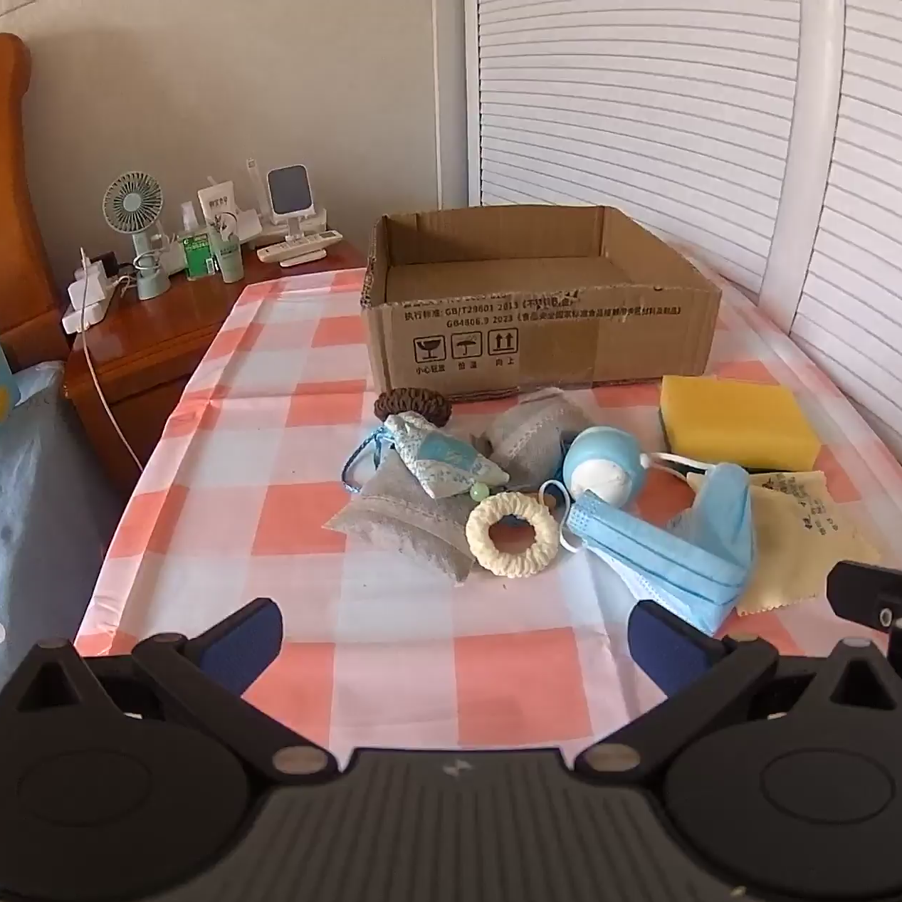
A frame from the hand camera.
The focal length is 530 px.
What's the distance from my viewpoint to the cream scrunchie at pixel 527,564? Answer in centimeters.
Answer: around 25.6 cm
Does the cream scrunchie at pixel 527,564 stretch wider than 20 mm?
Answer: yes
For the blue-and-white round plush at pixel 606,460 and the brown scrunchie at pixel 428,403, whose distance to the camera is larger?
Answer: the brown scrunchie
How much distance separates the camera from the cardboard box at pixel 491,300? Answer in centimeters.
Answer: around 32.0 cm
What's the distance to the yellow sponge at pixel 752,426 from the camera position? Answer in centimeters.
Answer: around 29.4 cm
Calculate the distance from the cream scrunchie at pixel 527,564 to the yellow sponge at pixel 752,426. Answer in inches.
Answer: around 6.7 in
